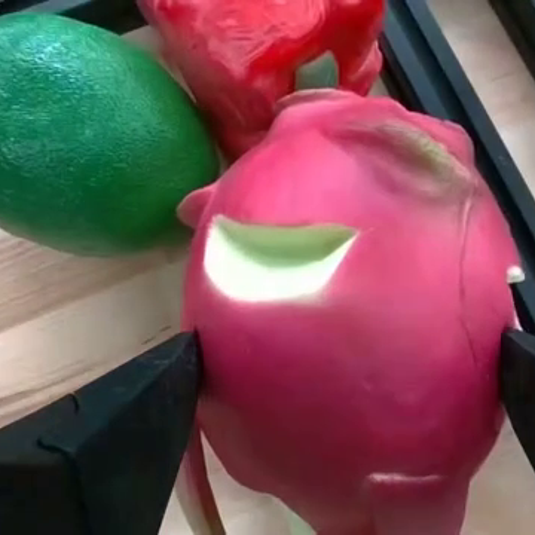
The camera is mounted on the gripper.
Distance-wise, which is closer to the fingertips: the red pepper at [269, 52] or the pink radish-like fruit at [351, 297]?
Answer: pink radish-like fruit
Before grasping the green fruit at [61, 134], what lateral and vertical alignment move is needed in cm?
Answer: left: 7.4; up: 4.4
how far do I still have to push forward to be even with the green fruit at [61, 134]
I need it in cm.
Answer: 3.1
